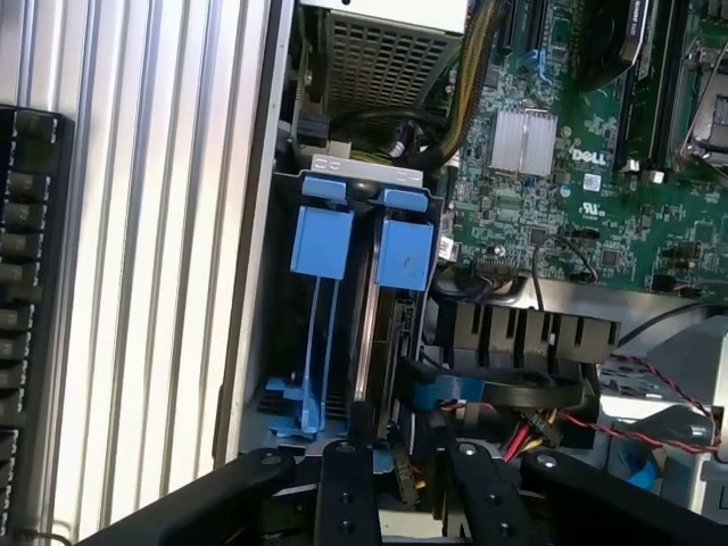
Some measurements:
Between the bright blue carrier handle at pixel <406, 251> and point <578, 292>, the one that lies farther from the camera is point <578, 292>.
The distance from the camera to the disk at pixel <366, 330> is 7.4 inches.
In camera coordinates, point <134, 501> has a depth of 13.2 inches.
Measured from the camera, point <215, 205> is 13.0 inches away.
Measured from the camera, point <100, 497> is 13.1 inches away.
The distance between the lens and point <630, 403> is 10.1 inches.
